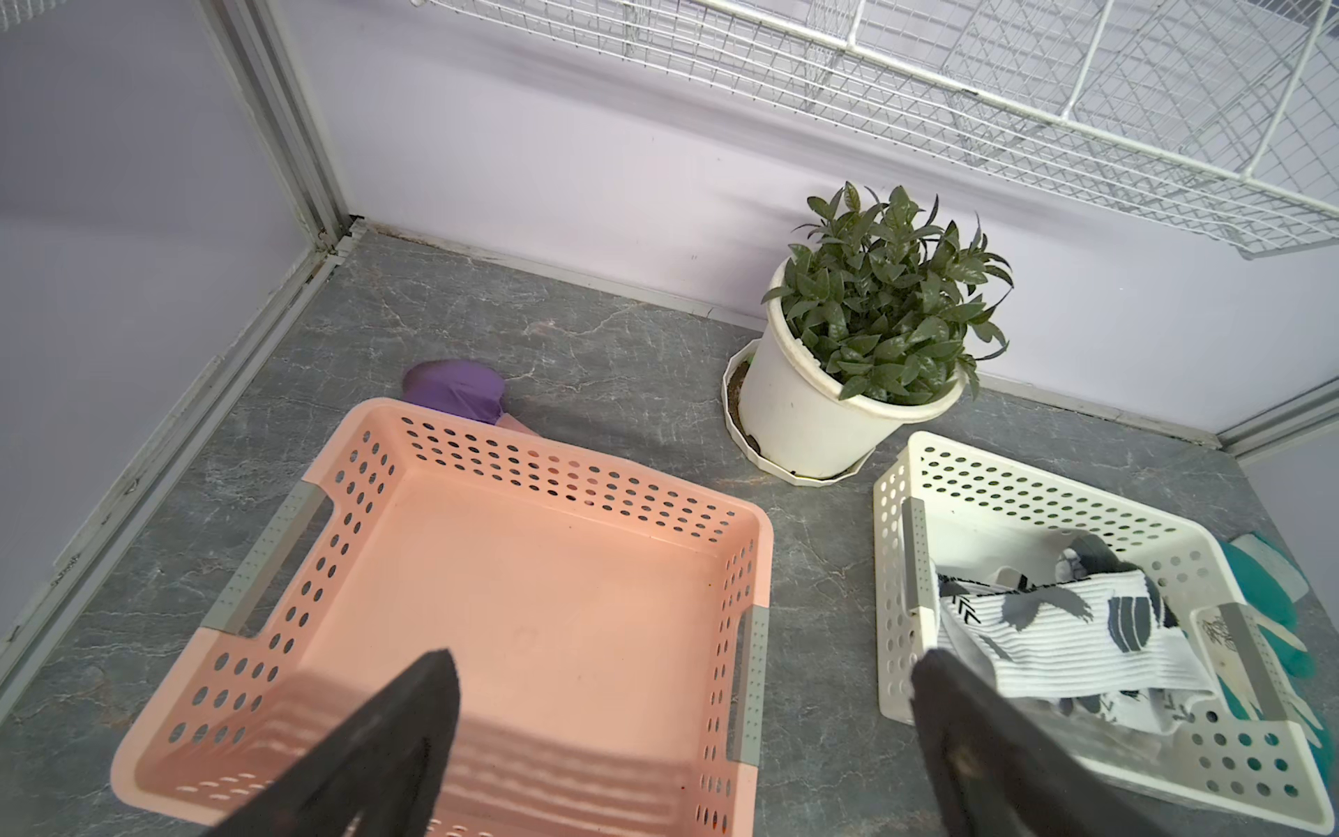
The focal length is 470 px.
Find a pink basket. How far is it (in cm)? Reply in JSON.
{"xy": [579, 464], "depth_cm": 34.2}
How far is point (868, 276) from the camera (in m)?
0.36
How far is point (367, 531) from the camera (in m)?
0.34
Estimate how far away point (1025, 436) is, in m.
0.56
